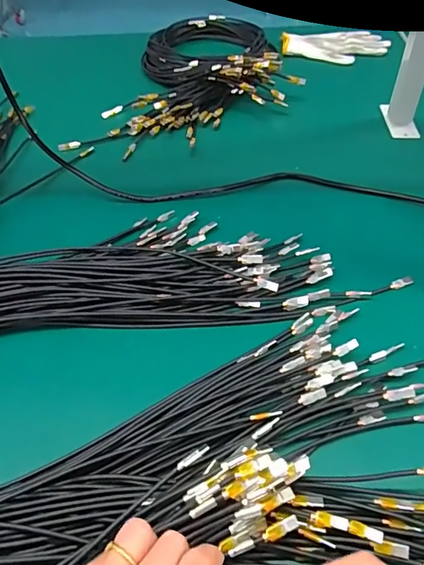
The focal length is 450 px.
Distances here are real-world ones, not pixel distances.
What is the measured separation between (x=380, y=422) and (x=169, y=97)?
575 millimetres

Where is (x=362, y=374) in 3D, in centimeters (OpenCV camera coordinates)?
(12.6, 7.8, 37.9)

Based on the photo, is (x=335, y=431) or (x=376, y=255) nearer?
(x=335, y=431)

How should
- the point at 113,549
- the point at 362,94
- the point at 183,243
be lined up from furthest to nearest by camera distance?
the point at 362,94 → the point at 183,243 → the point at 113,549

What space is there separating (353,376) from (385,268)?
0.15 m

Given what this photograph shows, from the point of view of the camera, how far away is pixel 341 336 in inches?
16.12

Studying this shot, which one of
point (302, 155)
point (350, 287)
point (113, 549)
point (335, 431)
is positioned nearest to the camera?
point (113, 549)

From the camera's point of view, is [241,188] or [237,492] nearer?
[237,492]

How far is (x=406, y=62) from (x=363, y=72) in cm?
17.9

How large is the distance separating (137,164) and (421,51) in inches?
16.37

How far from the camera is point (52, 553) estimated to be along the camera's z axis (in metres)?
0.30

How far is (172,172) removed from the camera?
615 millimetres

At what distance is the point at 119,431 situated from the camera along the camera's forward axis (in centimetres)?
35.8

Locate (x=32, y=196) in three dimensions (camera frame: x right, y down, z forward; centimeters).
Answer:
(-23.4, -11.2, 58.9)

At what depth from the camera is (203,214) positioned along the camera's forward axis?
1.779 ft

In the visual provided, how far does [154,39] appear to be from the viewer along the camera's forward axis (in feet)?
2.95

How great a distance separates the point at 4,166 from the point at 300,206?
43.0 centimetres

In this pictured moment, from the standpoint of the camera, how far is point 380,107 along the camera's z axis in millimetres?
704

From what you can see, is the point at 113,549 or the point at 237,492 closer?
the point at 113,549

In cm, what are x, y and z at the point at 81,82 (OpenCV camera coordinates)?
(-25.5, -39.0, 88.0)

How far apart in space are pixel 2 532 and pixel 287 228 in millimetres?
400

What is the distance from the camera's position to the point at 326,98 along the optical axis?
0.73 metres

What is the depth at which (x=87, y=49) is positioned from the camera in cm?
86.1
